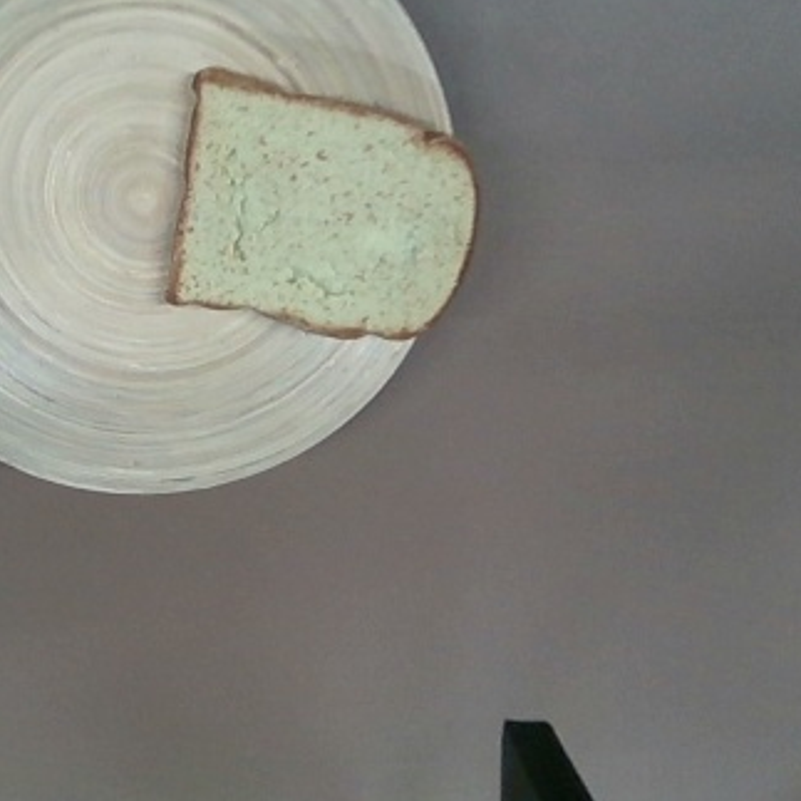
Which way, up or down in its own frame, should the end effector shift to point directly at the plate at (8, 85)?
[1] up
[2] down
1
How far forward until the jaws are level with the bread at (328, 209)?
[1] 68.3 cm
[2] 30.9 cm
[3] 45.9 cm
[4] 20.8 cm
2
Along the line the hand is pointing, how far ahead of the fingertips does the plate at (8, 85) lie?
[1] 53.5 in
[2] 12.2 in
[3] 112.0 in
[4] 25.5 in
2
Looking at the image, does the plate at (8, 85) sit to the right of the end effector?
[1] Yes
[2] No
2
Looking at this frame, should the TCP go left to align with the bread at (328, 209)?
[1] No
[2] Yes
1
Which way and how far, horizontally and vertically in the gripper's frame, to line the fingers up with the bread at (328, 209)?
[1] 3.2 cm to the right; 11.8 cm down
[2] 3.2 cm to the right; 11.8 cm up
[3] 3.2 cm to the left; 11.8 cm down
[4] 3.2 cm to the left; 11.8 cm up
2
